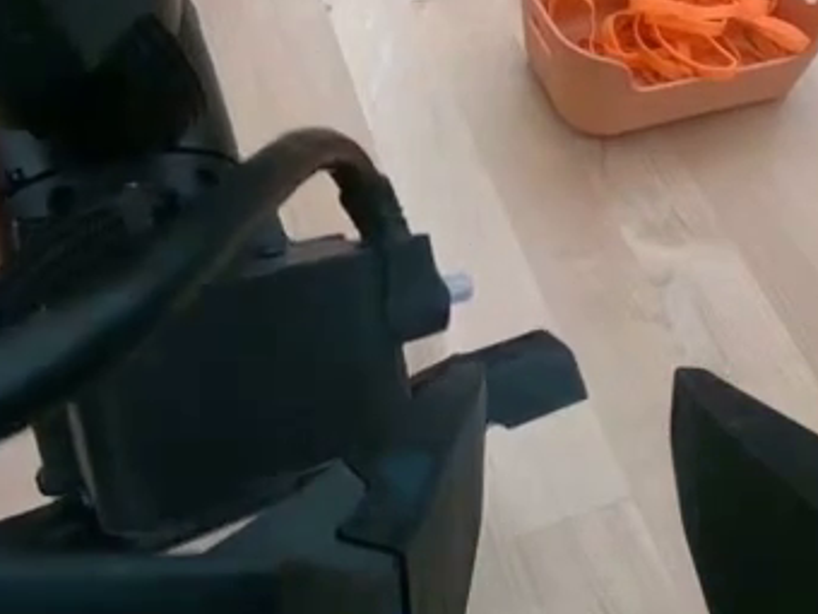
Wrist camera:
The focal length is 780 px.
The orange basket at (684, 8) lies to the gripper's right.
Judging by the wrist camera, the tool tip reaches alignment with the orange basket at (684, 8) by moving up.
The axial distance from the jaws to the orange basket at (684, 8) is 308mm.
